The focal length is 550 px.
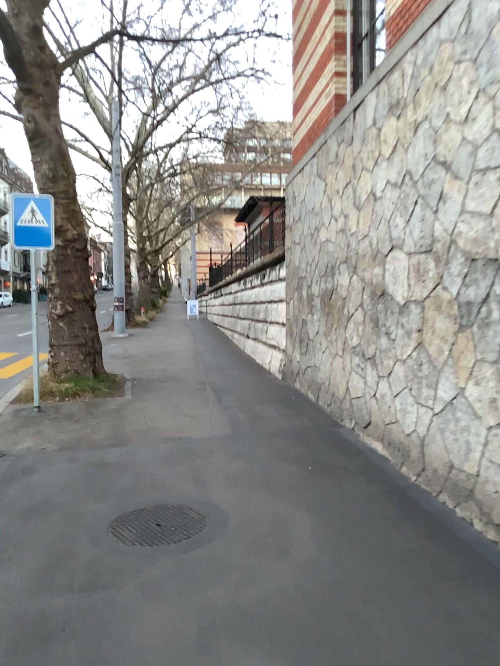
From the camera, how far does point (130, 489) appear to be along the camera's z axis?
4.41 metres

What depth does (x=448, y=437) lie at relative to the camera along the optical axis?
4.00m

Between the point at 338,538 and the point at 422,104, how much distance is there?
3.32 meters

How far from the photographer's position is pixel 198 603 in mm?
2799

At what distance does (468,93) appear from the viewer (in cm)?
360

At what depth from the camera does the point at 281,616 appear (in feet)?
8.77

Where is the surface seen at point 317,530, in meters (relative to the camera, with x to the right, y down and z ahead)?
(0.45, 1.34, 3.60)

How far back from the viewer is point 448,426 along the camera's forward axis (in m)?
4.00

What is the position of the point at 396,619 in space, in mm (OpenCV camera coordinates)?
(698, 1396, 2615)

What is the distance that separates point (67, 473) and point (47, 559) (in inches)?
59.8

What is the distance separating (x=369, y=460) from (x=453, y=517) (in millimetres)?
1322

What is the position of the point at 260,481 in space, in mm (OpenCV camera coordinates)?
(95, 1284, 4535)

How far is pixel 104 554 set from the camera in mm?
3355

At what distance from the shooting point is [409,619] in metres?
2.61

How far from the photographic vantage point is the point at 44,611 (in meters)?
2.77

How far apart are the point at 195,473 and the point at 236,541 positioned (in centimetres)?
135
